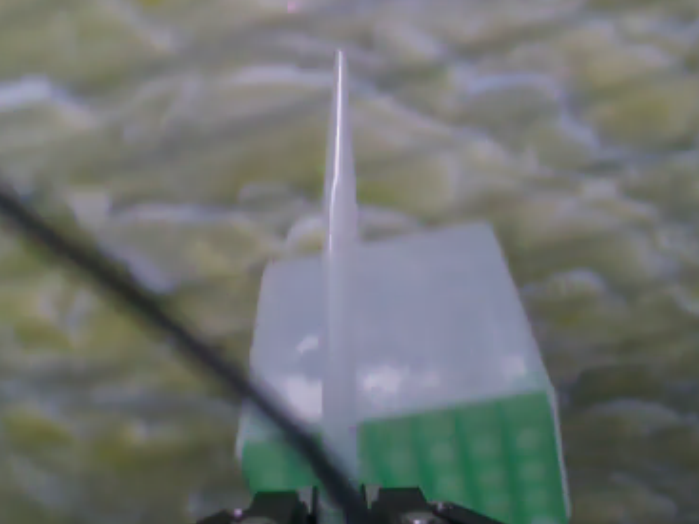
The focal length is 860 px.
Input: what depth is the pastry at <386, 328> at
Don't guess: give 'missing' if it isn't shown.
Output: missing
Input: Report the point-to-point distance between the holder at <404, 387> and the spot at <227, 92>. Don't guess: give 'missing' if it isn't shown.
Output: roughly 153 millimeters
